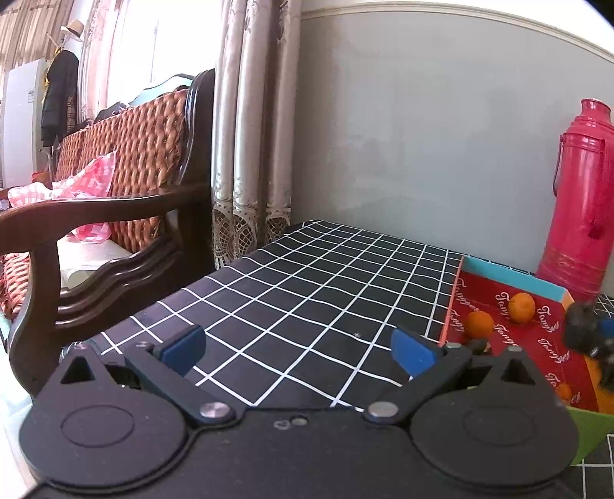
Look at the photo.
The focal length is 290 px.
Is the checked tablecloth seen at (x=307, y=299) further away from the camera than the wooden sofa seen at (x=126, y=214)?
A. Yes
B. No
B. No
Is the spot at (x=446, y=74) further away from the camera than the spot at (x=498, y=327)?
A. No
B. Yes
B. Yes
Is the spot at (x=542, y=274) further away from the camera than the spot at (x=394, y=204)?
A. No
B. Yes
A. No
Is the spot at (x=319, y=239) further away from the camera than the spot at (x=335, y=342)?
A. No
B. Yes
B. Yes
